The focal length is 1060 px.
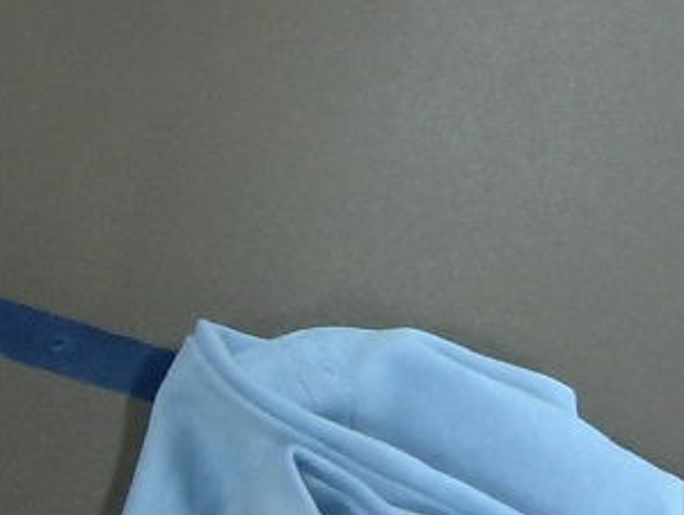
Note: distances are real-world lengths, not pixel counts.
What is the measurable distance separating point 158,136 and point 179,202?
0.55 inches

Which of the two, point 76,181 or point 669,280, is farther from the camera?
point 669,280

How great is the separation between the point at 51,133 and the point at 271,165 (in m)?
0.043

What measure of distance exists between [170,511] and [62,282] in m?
0.045

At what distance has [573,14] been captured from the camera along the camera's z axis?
0.250 m

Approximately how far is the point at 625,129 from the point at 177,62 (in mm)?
106

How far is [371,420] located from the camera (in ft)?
0.658

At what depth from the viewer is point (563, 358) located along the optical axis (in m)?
0.229

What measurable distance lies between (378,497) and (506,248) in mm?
64

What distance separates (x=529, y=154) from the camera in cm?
23.7

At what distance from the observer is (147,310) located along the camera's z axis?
7.94 inches

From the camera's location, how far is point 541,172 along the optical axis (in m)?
0.237

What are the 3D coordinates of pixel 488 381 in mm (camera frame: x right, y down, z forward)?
(29, 24, 211)

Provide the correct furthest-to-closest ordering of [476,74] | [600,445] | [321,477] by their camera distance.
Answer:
[476,74] → [600,445] → [321,477]

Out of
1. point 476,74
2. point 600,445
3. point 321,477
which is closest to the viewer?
point 321,477

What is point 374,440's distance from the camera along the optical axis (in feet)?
0.648

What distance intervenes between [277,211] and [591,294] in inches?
2.88

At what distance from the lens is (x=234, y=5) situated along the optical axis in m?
0.220

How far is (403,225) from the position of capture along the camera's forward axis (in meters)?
0.223

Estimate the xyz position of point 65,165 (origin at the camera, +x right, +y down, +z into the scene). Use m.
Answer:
(-0.052, -0.017, 0.202)

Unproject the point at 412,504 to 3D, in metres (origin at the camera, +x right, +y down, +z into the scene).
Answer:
(0.013, 0.045, 0.198)

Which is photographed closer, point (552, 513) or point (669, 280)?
point (552, 513)

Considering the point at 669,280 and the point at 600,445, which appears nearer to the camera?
the point at 600,445
